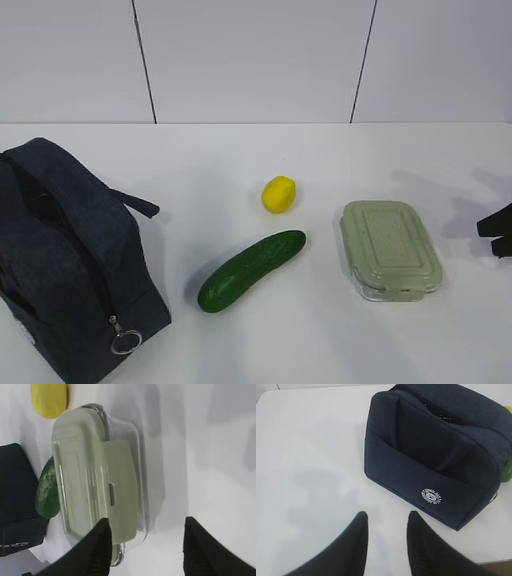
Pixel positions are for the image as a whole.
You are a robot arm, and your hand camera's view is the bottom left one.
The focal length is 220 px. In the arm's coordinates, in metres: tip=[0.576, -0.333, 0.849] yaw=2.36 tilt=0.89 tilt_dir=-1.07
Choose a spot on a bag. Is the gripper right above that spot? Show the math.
Bag: pixel (16, 494)
Where the gripper would land: (216, 508)
Gap right in the picture ≈ -0.406 m
Gap up in the picture ≈ -0.055 m (measured parallel to the ground, though from here the point appears above the landing spot)
Picture right, in the arm's axes = (cos(yaw), sin(yaw)) = (cos(2.36), sin(2.36)) = (-0.710, 0.704)
Picture up, in the arm's axes = (-sin(yaw), cos(yaw)) = (-0.704, -0.710)
Move = gap right * picture right + gap up * picture up = -0.406 * (-0.710, 0.704) + (-0.055) * (-0.704, -0.710) = (0.327, -0.247) m
Target = tip + move = (0.576, -0.333) + (0.327, -0.247) = (0.903, -0.580) m
Length of the move = sqrt(0.327^2 + (-0.247)^2) = 0.410 m
Lined up (within 0.02 m)? 0.410 >= 0.02, so no
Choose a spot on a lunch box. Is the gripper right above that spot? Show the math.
Lunch box: pixel (92, 475)
Where the gripper would land: (216, 508)
Gap right in the picture ≈ -0.076 m
Gap up in the picture ≈ 0.022 m
Picture right, in the arm's axes = (cos(yaw), sin(yaw)) = (cos(2.36), sin(2.36)) = (-0.710, 0.704)
Picture up, in the arm's axes = (-sin(yaw), cos(yaw)) = (-0.704, -0.710)
Move = gap right * picture right + gap up * picture up = -0.076 * (-0.710, 0.704) + 0.022 * (-0.704, -0.710) = (0.038, -0.069) m
Target = tip + move = (0.576, -0.333) + (0.038, -0.069) = (0.614, -0.402) m
Length of the move = sqrt(0.038^2 + (-0.069)^2) = 0.079 m
Lined up (within 0.02 m)? 0.079 >= 0.02, so no
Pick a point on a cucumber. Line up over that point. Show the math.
Cucumber: pixel (47, 491)
Where the gripper would land: (216, 508)
Gap right in the picture ≈ -0.272 m
Gap up in the picture ≈ -0.029 m (measured parallel to the ground, though from here the point appears above the landing spot)
Picture right, in the arm's axes = (cos(yaw), sin(yaw)) = (cos(2.36), sin(2.36)) = (-0.710, 0.704)
Picture up, in the arm's axes = (-sin(yaw), cos(yaw)) = (-0.704, -0.710)
Move = gap right * picture right + gap up * picture up = -0.272 * (-0.710, 0.704) + (-0.029) * (-0.704, -0.710) = (0.214, -0.171) m
Target = tip + move = (0.576, -0.333) + (0.214, -0.171) = (0.790, -0.504) m
Length of the move = sqrt(0.214^2 + (-0.171)^2) = 0.274 m
Lined up already (within 0.02 m)? 0.274 >= 0.02, so no
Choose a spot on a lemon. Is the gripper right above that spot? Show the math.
Lemon: pixel (49, 399)
Where the gripper would land: (216, 508)
Gap right in the picture ≈ -0.234 m
Gap up in the picture ≈ 0.101 m
Picture right, in the arm's axes = (cos(yaw), sin(yaw)) = (cos(2.36), sin(2.36)) = (-0.710, 0.704)
Picture up, in the arm's axes = (-sin(yaw), cos(yaw)) = (-0.704, -0.710)
Move = gap right * picture right + gap up * picture up = -0.234 * (-0.710, 0.704) + 0.101 * (-0.704, -0.710) = (0.095, -0.236) m
Target = tip + move = (0.576, -0.333) + (0.095, -0.236) = (0.671, -0.569) m
Length of the move = sqrt(0.095^2 + (-0.236)^2) = 0.254 m
Lined up (within 0.02 m)? 0.254 >= 0.02, so no
